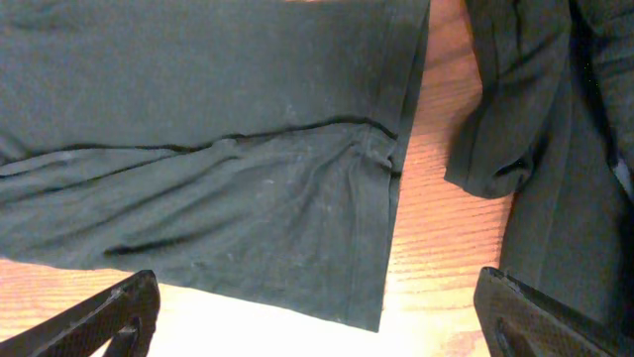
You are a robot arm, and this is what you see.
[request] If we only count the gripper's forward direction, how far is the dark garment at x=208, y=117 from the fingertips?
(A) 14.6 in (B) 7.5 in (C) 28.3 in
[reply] B
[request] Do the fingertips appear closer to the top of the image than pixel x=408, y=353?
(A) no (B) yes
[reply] B
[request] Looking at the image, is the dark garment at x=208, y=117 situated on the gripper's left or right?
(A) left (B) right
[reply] A
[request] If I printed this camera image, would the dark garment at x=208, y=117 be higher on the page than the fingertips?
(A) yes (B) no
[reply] A
